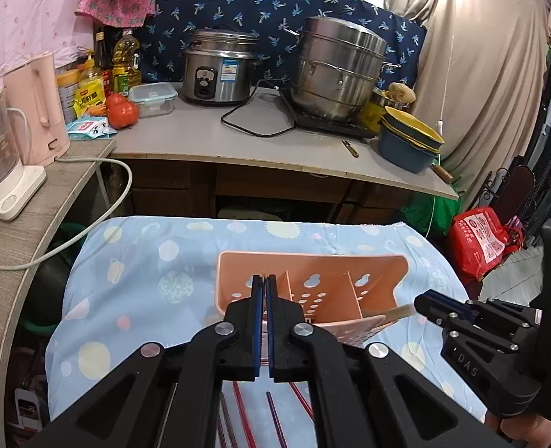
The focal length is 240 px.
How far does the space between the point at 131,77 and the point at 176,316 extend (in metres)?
0.795

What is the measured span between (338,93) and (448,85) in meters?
0.638

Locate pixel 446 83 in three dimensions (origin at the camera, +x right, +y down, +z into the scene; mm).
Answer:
(726, -576, 685)

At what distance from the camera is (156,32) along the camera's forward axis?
669 mm

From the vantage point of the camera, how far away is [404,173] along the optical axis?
660mm

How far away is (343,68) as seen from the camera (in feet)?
1.846

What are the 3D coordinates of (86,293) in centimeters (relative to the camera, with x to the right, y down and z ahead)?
(-26.3, 9.9, 24.9)

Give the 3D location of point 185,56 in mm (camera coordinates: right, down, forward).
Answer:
(-283, -538, 597)

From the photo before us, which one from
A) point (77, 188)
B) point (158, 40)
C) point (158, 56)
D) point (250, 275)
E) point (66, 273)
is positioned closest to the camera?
point (250, 275)

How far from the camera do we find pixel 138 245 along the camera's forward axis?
315mm

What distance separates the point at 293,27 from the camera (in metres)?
0.732

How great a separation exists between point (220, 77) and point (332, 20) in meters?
0.380

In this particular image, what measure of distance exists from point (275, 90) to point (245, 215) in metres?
0.586

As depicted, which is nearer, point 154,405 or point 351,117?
point 154,405

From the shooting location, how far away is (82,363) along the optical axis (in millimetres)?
190

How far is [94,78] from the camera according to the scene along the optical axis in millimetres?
457

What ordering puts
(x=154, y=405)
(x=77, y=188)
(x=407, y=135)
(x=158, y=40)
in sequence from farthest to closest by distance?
1. (x=158, y=40)
2. (x=407, y=135)
3. (x=77, y=188)
4. (x=154, y=405)

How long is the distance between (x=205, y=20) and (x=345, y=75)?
2.024 feet

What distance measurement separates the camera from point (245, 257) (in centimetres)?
20.0

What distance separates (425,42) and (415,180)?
2.185 feet

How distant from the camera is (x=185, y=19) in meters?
0.651

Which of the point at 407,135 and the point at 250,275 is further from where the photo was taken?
the point at 407,135

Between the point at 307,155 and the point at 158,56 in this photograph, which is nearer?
the point at 307,155
